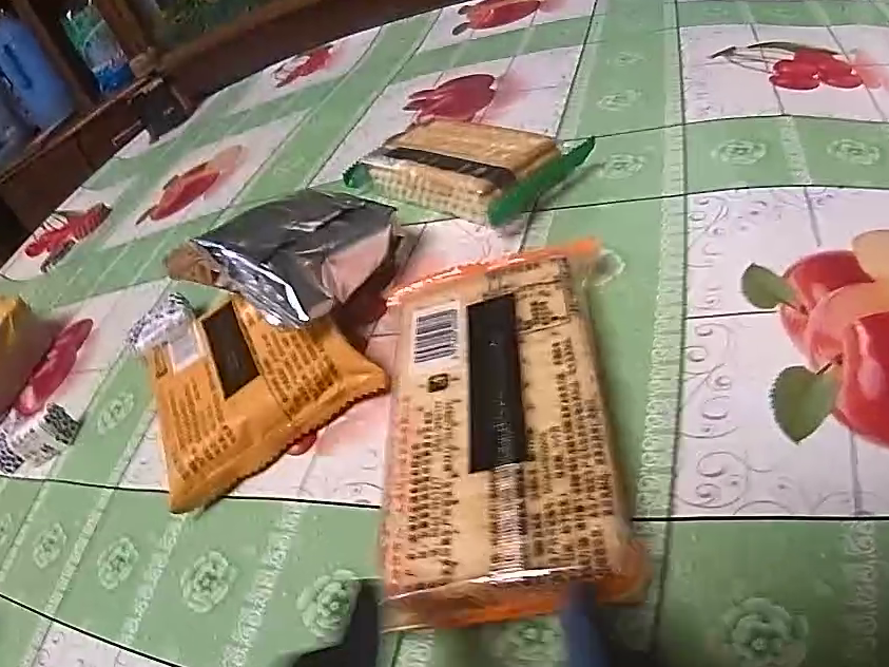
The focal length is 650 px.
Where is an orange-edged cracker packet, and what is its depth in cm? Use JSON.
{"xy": [501, 502], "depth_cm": 14.3}
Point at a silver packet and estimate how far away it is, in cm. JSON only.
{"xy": [295, 254], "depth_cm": 20.7}
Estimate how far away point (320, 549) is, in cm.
17.6
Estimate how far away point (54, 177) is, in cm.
132.3
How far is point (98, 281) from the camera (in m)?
0.37
